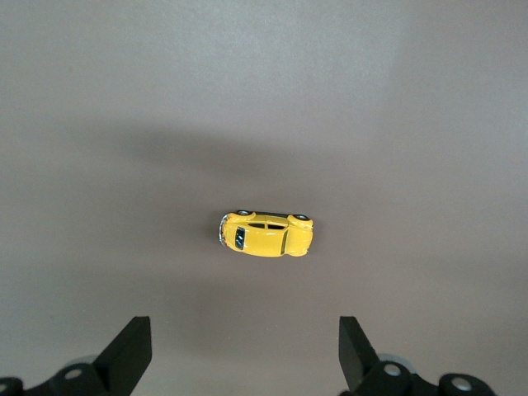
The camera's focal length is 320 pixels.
| the yellow car relative to gripper | 0.8 centimeters right / 0.9 centimeters up / 19.0 centimeters forward |
